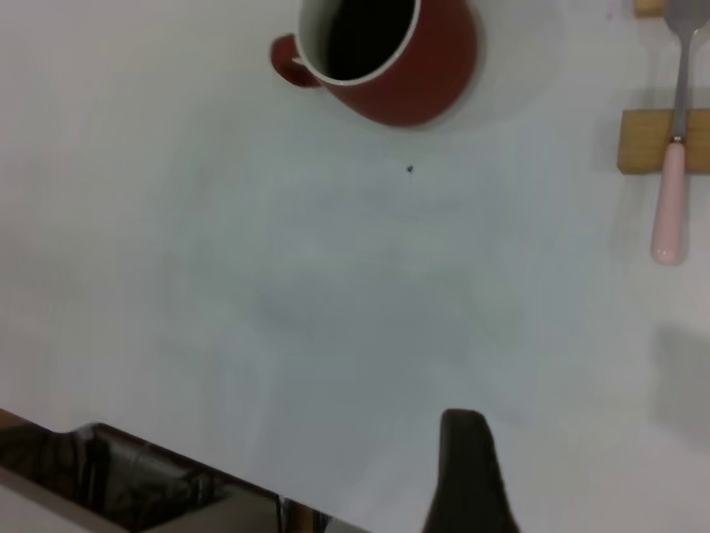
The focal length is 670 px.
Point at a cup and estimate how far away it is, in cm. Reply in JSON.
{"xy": [427, 72], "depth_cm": 39.4}
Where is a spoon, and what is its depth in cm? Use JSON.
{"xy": [671, 213], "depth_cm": 35.0}
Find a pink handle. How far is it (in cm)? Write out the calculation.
Position in the image: (667, 249)
Edge pixels: (666, 263), (674, 142)
Apparent size = √((674 - 666)² + (263 - 142)²) = 121 px
Real size ≈ 6.2 cm
Distance = focal length · real size / apparent size = 670 · 6.2 / 121 = 34.3 cm
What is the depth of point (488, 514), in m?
0.090
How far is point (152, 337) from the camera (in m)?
0.555
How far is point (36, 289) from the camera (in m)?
0.628
